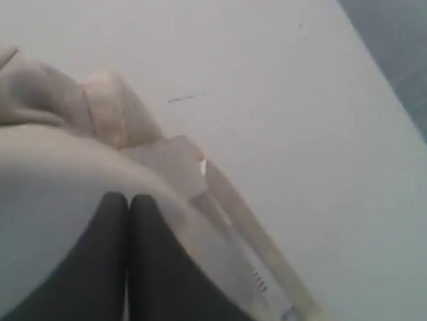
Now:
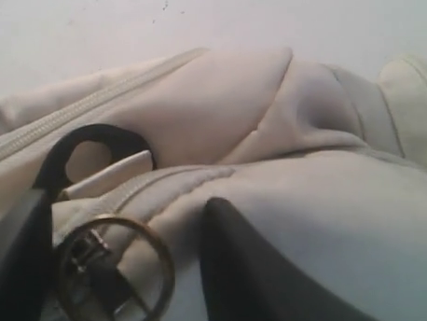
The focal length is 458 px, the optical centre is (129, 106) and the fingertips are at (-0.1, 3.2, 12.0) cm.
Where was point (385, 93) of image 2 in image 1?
[86, 91]
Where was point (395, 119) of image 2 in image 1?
[91, 109]
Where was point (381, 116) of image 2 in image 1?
[81, 105]
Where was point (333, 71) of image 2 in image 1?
[46, 68]
